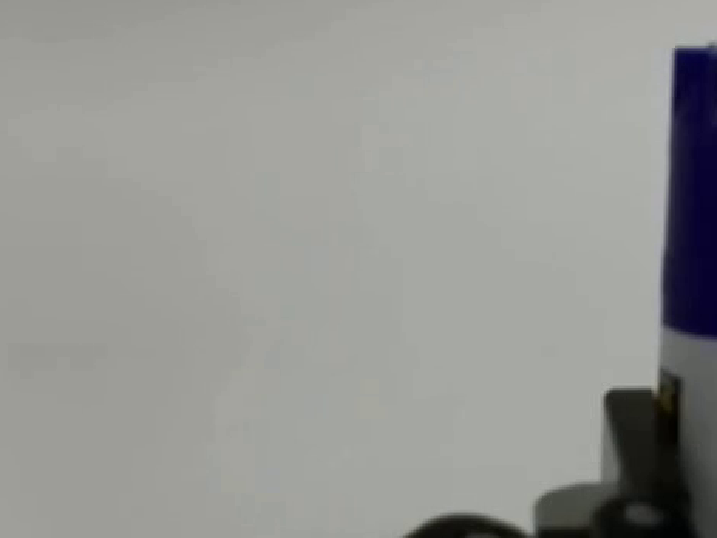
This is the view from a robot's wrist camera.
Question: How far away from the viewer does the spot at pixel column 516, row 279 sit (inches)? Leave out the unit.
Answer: 12.0

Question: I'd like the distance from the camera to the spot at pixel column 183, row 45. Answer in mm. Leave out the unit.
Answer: 315

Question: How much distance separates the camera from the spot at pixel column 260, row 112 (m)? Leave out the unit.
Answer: 0.311

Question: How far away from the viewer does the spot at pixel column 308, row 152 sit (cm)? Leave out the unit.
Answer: 30.9

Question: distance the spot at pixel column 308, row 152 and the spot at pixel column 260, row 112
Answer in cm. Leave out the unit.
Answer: 1.7

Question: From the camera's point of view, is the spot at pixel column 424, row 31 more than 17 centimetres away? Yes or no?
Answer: yes

